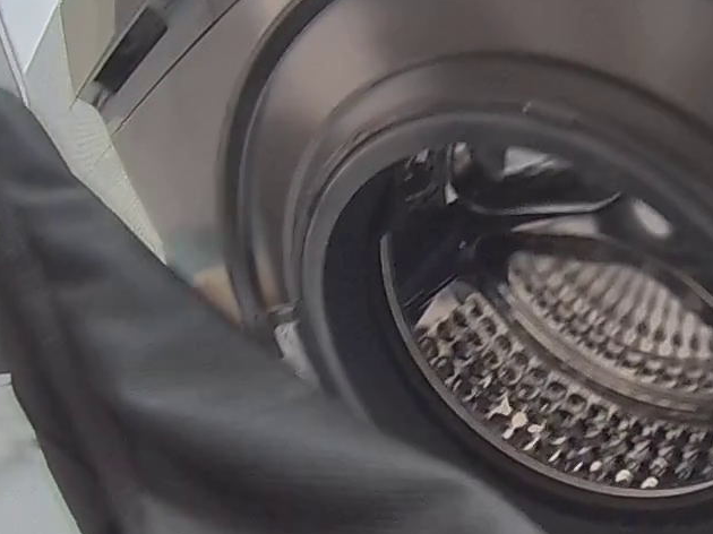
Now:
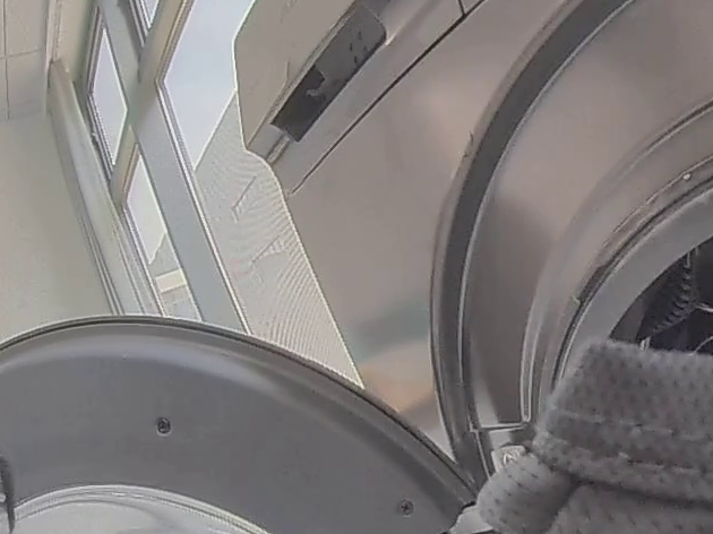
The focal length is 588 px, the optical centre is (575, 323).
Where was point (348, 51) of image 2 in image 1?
[143, 33]
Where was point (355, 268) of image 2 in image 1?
[165, 195]
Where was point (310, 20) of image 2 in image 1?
[115, 9]
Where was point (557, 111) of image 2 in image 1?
[281, 88]
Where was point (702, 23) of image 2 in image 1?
[355, 37]
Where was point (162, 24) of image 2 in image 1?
out of view
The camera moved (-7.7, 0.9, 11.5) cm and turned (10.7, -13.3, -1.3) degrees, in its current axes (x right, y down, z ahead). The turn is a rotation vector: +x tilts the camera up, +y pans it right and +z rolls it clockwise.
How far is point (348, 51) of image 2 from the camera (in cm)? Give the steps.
Match in image 1: (143, 33)
Lens distortion: too large to triangulate
Depth ~ 25.3 cm
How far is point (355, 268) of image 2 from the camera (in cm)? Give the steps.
Match in image 1: (165, 195)
Lens distortion: too large to triangulate
Depth ~ 32.0 cm
